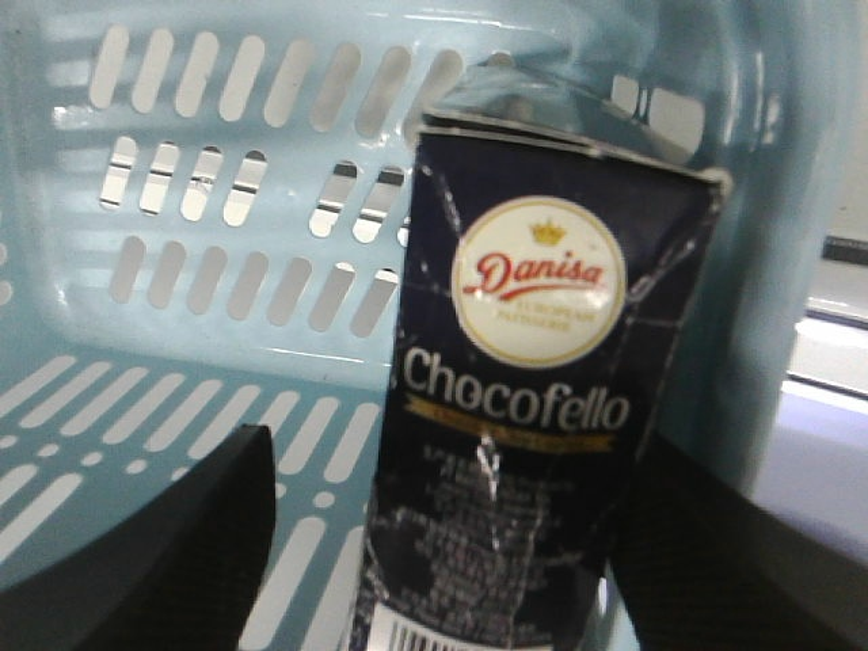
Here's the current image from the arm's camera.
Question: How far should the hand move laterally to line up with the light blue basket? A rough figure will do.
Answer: Left by 85 mm.

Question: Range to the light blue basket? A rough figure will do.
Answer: Around 255 mm.

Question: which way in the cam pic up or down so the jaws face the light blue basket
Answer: Up.

